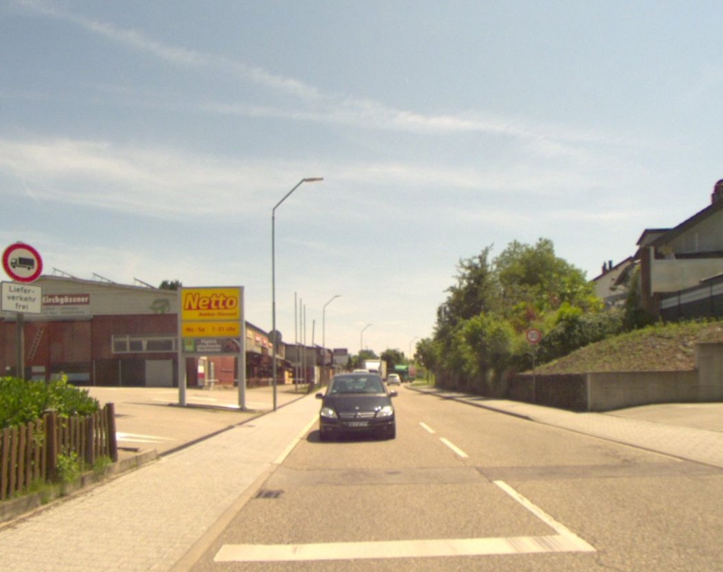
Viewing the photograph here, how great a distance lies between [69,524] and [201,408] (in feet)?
60.0

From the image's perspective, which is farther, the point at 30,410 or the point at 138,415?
the point at 138,415

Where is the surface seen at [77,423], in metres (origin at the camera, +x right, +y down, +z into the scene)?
(-3.62, 1.75, 7.62)

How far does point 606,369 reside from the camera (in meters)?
21.5

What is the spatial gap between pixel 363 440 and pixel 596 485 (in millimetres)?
7250

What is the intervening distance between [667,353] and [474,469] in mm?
13870

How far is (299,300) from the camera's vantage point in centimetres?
4443

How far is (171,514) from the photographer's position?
683cm

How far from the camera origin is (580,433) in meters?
14.7

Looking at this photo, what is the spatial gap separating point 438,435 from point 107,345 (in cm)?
3354

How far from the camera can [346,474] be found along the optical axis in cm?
997

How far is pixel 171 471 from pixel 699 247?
3856cm

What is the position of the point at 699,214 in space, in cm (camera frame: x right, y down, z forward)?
(1981, -393, 3817)

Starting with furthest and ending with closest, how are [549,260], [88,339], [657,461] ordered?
[549,260] > [88,339] > [657,461]

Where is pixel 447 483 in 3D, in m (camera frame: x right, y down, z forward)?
(1.28, 2.97, 8.95)

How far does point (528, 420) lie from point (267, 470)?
10399 mm

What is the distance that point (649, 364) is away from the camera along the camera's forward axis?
20.7 meters

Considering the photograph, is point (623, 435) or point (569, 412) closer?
point (623, 435)

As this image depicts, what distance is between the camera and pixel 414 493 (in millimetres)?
8308

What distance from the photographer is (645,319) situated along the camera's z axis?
2924cm

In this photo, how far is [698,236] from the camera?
3962cm

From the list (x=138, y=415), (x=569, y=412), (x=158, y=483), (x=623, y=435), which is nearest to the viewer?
(x=158, y=483)
